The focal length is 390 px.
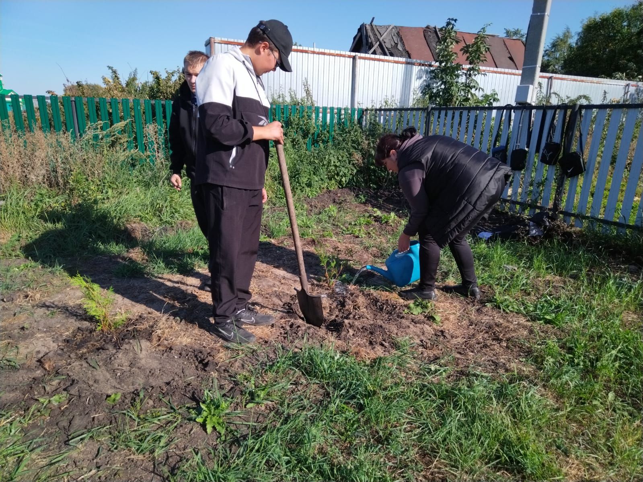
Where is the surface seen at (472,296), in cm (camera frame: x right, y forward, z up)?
(126, 325, -46)

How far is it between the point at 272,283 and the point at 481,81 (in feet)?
48.6

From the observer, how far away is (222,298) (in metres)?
2.50

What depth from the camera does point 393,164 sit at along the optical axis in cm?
309

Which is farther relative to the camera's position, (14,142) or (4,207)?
(14,142)

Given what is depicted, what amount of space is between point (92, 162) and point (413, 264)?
184 inches

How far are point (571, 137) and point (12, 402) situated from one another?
5.85m

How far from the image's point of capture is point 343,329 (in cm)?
271

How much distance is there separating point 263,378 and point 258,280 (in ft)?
4.82

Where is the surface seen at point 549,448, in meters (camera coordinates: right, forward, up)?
(1.02, 1.75, -0.94)

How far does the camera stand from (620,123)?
14.6 ft

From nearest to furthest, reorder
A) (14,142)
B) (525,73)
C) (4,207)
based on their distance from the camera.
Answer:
(4,207), (14,142), (525,73)

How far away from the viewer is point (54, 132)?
6051mm

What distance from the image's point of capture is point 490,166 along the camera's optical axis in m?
2.94

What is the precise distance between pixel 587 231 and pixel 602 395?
9.68 ft

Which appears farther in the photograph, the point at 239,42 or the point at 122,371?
the point at 239,42

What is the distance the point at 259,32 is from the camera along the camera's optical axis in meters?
2.31

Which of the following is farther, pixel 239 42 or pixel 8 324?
pixel 239 42

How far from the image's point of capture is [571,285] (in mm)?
3391

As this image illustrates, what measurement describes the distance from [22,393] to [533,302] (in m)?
3.46

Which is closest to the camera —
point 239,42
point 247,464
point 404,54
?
point 247,464

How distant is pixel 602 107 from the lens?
14.7ft

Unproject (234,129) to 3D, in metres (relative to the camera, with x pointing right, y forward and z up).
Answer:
(-0.48, 2.16, 0.61)
